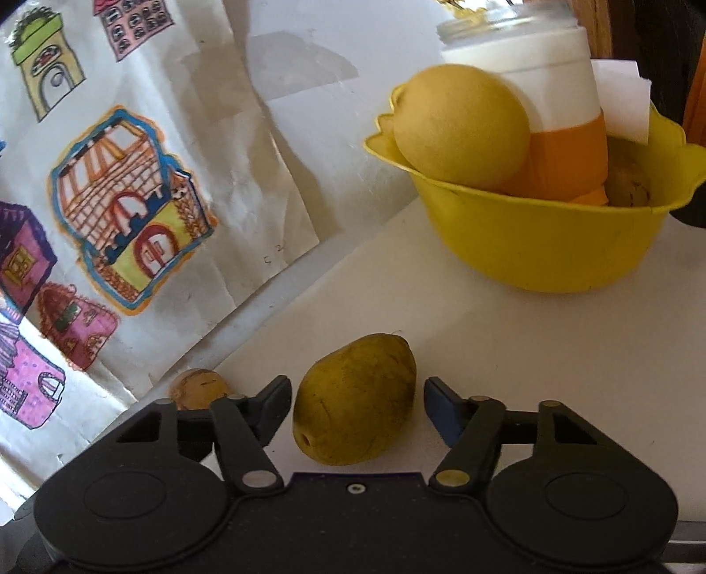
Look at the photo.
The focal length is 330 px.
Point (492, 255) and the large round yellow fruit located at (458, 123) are 3.2 in apart.
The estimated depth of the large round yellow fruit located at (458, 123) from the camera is 3.9 in.
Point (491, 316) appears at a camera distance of 7.4 in.
